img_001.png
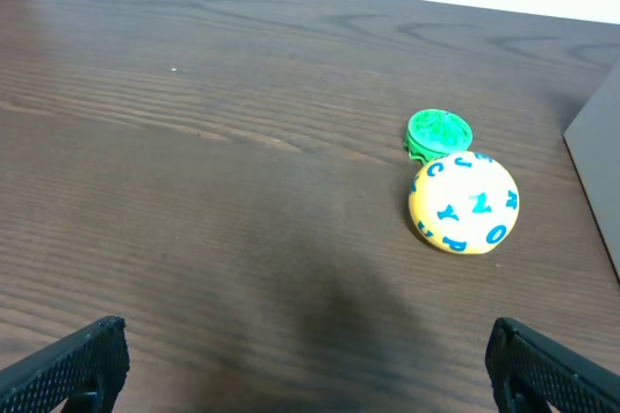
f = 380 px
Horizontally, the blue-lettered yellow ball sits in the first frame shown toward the right.
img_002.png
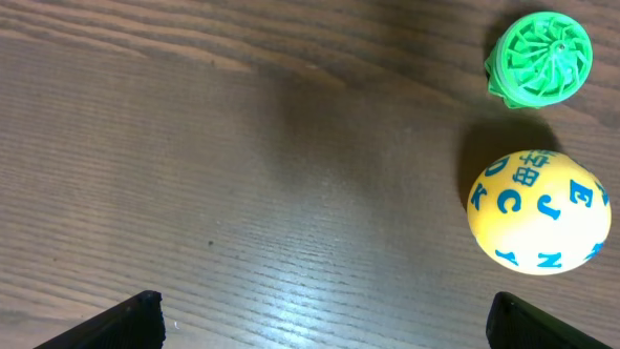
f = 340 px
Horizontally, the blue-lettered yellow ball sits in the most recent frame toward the right.
